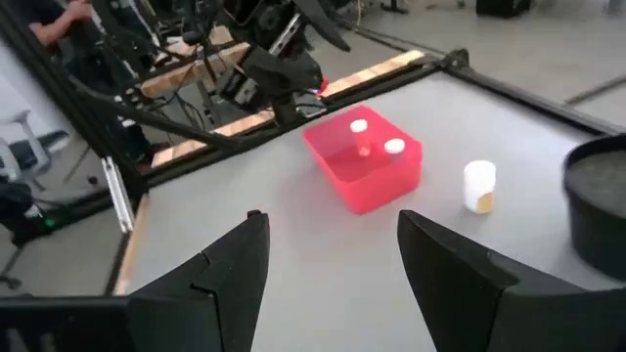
Prompt: How much extra depth does the point at 46,150 have over the point at 200,43? [cm] Number only.
Response: 69.2

Prompt: need distance the point at 46,150 to the point at 239,165
[cm] Number only.
Response: 242.7

Prompt: Which object, the point at 516,246 or the point at 239,165, has more distance to the camera?
Response: point at 239,165

